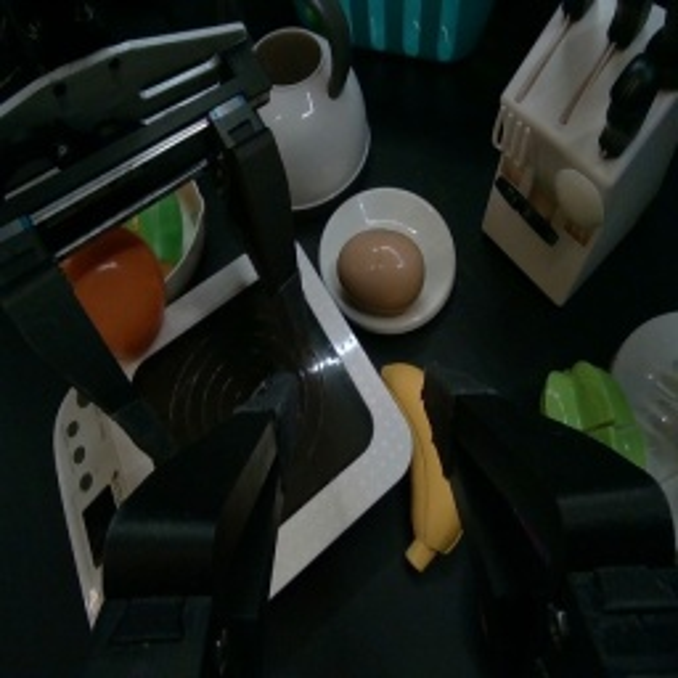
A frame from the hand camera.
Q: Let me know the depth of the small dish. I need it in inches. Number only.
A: 10.8
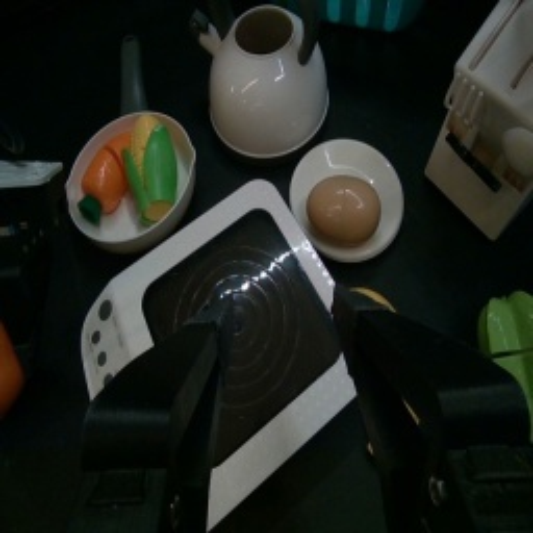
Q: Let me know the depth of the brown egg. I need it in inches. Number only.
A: 9.2
